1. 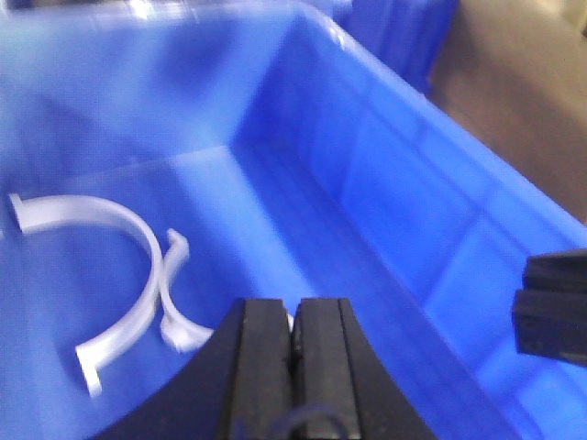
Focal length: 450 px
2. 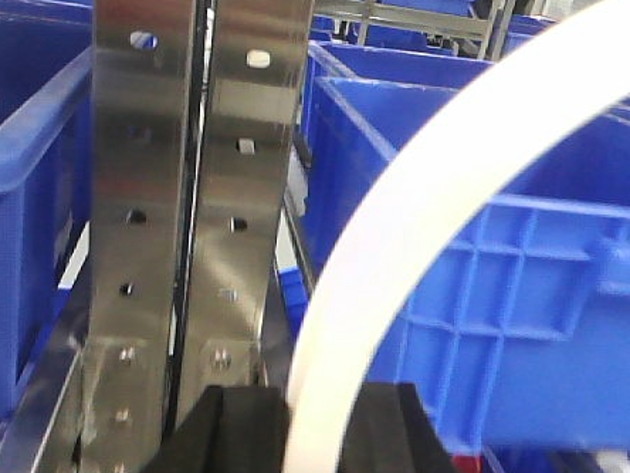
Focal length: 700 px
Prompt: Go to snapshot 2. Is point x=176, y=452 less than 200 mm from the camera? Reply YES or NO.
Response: YES.

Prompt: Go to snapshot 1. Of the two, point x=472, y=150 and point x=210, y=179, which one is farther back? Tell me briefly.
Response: Probably point x=210, y=179.

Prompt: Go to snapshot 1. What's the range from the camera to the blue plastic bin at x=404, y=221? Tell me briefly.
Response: Around 392 mm.

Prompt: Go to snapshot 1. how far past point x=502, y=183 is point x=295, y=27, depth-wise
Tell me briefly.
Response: About 156 mm.

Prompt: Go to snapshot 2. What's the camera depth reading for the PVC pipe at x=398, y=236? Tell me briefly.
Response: 88 mm.

